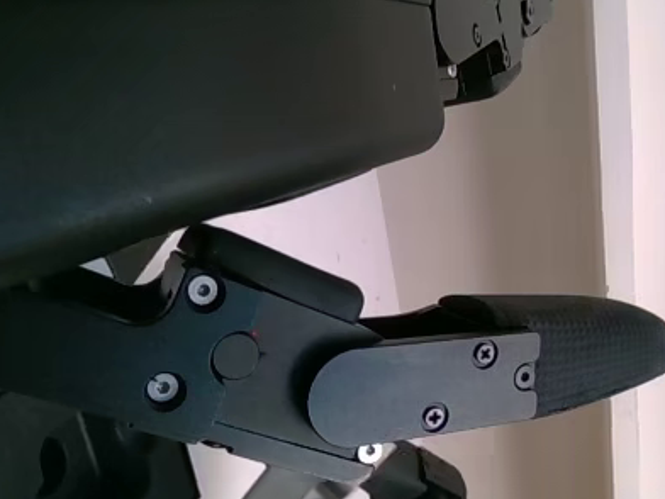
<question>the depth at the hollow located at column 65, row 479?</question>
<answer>183mm</answer>
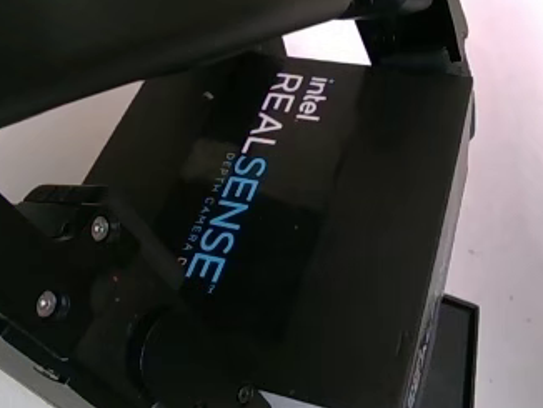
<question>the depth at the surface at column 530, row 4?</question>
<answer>414mm</answer>
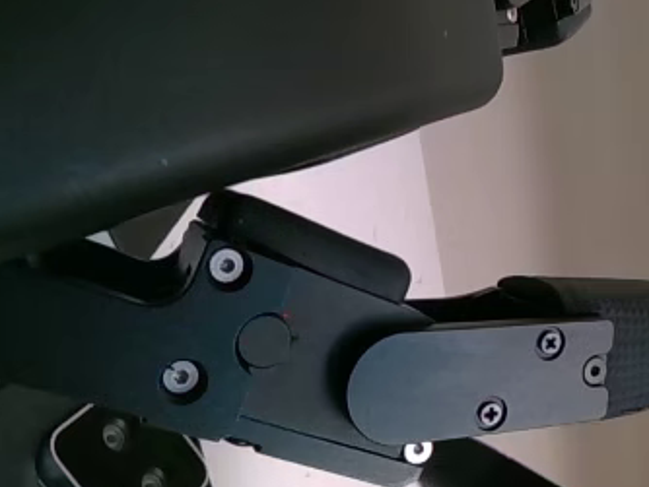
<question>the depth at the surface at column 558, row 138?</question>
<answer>512mm</answer>
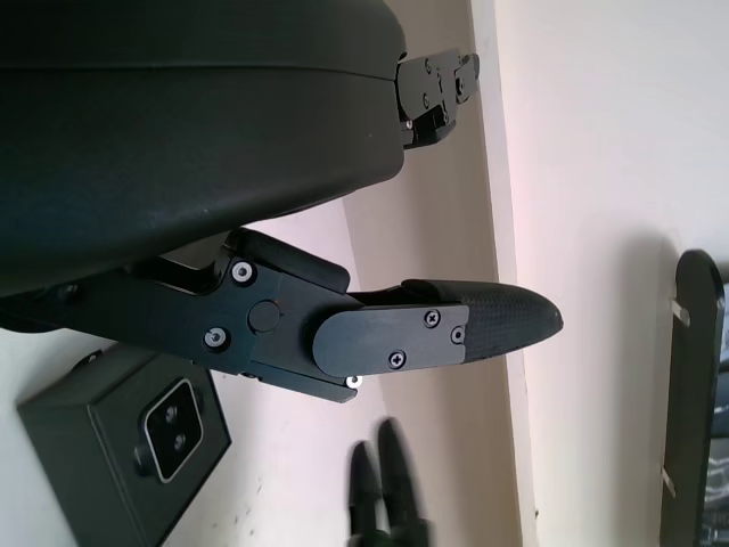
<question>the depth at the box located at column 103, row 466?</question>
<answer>168mm</answer>
